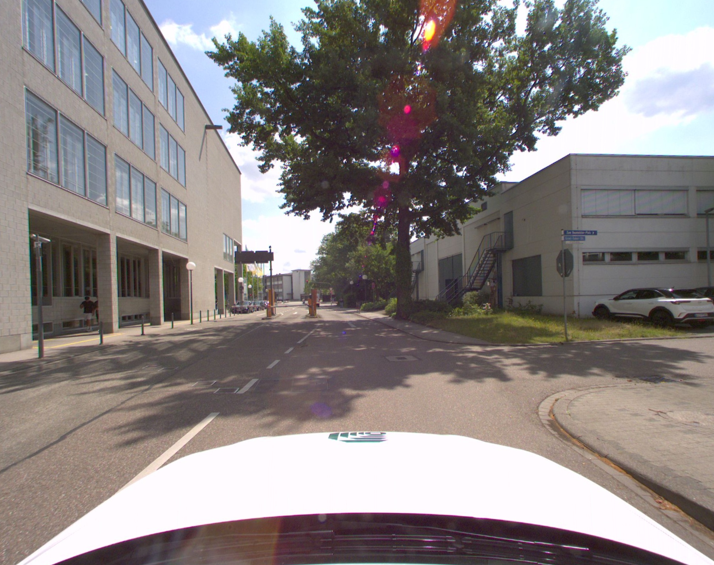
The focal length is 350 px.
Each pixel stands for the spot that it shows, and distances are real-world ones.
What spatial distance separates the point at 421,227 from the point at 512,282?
7.52 metres

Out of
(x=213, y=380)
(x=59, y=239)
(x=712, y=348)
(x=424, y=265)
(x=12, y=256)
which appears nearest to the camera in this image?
(x=213, y=380)

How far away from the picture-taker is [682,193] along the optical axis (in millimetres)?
18038

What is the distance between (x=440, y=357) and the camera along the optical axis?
8.40 metres

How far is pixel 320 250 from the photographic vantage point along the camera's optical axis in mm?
73603

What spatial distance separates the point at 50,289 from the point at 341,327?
1374 cm

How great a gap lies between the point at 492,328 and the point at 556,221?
8445mm

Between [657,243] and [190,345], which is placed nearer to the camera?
[190,345]

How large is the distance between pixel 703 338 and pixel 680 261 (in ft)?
32.8

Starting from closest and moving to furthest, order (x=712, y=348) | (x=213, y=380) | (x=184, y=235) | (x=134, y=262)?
(x=213, y=380), (x=712, y=348), (x=134, y=262), (x=184, y=235)

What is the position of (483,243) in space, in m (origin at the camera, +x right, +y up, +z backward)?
(9.31, 2.81, -26.55)

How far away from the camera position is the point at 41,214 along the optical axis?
12.8 meters

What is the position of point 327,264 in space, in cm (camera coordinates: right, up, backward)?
(-598, 344, -6988)

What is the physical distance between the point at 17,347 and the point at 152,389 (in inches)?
364

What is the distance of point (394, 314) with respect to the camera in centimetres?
2370

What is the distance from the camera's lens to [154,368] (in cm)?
798

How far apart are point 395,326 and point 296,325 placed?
17.6ft

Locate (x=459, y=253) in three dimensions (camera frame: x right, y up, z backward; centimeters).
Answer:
(886, 242, -3107)

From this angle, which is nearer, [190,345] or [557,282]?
[190,345]

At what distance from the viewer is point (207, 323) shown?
922 inches

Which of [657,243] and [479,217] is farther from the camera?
[479,217]

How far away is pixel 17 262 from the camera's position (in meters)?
11.5

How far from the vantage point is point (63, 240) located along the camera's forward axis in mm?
17739
